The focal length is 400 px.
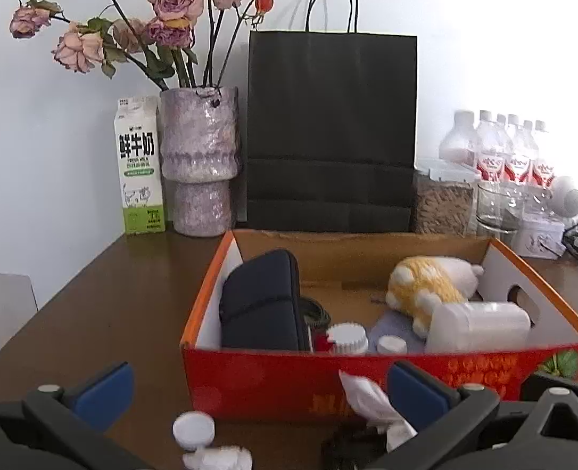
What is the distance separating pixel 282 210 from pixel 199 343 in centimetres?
37.4

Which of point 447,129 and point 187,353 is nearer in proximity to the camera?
point 187,353

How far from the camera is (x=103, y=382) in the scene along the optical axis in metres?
0.107

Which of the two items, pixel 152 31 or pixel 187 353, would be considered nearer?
pixel 187 353

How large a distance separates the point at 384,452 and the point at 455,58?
2.144 ft

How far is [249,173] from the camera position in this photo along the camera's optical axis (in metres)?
0.610

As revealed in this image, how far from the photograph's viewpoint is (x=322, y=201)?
24.24 inches

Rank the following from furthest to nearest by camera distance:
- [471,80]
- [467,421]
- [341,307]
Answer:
[471,80], [341,307], [467,421]

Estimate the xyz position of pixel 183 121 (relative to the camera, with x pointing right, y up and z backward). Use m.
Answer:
(-0.157, 0.175, -0.573)

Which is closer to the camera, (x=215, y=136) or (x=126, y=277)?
(x=126, y=277)

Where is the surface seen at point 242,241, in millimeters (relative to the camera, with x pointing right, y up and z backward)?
(-55, -8, -466)

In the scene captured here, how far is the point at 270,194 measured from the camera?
619 mm

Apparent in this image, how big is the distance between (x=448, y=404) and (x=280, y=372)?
0.557 ft

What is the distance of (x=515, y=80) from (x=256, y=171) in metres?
0.520

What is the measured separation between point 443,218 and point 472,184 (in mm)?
75

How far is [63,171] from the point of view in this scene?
0.738 meters

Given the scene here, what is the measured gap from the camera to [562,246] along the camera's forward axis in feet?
1.892

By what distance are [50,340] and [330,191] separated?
0.443 m

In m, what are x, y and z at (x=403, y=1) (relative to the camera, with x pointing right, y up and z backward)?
(0.206, 0.414, -0.596)

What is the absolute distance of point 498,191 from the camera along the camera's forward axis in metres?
0.623

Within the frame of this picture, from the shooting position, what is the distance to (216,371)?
9.95 inches

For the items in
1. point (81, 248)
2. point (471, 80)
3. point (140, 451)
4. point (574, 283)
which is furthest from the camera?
point (81, 248)

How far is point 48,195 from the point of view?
758 mm
